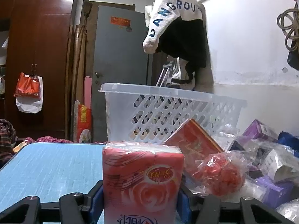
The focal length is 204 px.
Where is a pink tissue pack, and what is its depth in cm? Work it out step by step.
Pixel: (142, 190)
Edges: (103, 190), (178, 193)
Size in the image = √((178 − 103)² + (193 − 190)²) = 75 px
Real size ≈ 5.0 cm
Depth = focal length × real size ÷ size in the image = 204 × 5.0 ÷ 75 = 13.6 cm
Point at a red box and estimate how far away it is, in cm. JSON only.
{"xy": [193, 142], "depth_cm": 22.0}
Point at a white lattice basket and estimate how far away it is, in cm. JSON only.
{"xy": [166, 109], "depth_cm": 32.9}
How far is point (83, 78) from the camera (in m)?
2.617
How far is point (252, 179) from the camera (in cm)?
20.6
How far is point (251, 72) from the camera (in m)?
0.960
